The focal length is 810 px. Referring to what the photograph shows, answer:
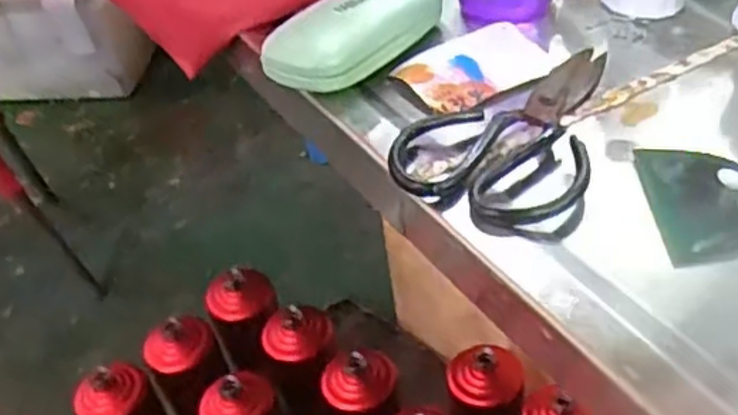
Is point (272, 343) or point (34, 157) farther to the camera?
point (34, 157)

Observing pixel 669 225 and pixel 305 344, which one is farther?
pixel 305 344

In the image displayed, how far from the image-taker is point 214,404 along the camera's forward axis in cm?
87.0

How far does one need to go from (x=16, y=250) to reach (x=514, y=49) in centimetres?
111.4

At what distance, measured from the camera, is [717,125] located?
1.893ft

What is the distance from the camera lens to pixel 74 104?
1.861 metres

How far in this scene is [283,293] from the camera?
4.324 ft

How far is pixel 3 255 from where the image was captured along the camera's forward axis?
138.8 centimetres

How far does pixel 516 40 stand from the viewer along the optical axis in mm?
552

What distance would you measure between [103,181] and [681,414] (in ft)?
4.642

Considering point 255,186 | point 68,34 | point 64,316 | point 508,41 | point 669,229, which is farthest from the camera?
point 68,34

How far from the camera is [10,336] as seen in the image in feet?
4.305

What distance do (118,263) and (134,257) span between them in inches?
1.11

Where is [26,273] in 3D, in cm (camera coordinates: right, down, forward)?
(-57.0, 11.2, 137.3)

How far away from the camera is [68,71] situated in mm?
1830

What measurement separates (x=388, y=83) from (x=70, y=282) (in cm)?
99.1

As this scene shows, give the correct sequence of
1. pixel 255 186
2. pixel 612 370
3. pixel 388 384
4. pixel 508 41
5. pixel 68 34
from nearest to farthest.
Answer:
1. pixel 612 370
2. pixel 508 41
3. pixel 388 384
4. pixel 255 186
5. pixel 68 34

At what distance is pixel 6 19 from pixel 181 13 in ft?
4.272

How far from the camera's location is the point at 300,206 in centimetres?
147.7

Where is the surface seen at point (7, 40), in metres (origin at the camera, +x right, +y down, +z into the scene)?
(-0.764, -0.352, 1.783)

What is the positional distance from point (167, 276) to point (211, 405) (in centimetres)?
56.0

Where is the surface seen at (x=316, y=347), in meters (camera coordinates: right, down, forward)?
(-0.061, 0.164, 0.938)
